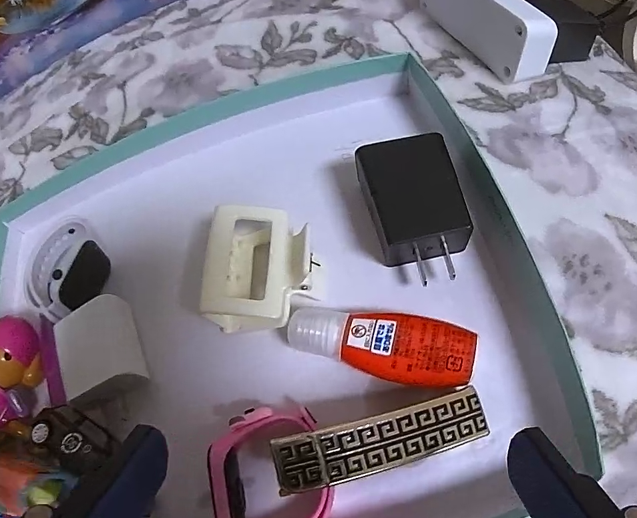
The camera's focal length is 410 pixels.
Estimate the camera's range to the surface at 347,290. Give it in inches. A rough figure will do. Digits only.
7
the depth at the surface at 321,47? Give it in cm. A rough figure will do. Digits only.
27
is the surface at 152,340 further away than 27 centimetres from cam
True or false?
False
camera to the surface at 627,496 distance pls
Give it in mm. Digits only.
122
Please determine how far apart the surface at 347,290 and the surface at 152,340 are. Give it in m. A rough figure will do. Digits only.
0.10
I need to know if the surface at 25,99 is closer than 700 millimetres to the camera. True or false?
True
